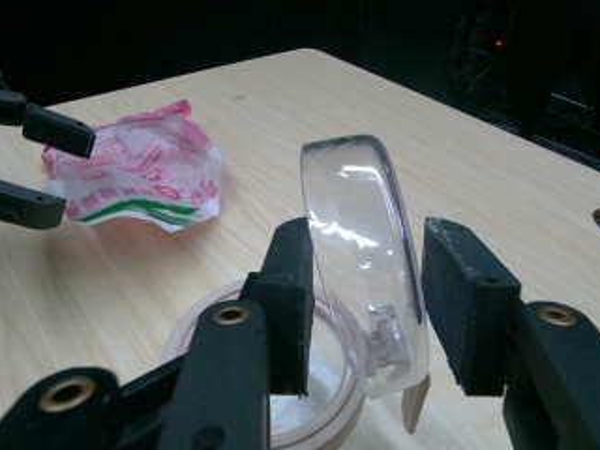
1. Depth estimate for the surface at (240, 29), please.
around 132 centimeters
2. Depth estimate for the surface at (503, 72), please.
around 175 centimeters
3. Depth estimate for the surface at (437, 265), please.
around 9 centimeters
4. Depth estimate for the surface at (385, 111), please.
around 53 centimeters
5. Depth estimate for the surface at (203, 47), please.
around 121 centimeters
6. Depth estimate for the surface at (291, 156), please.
around 44 centimeters
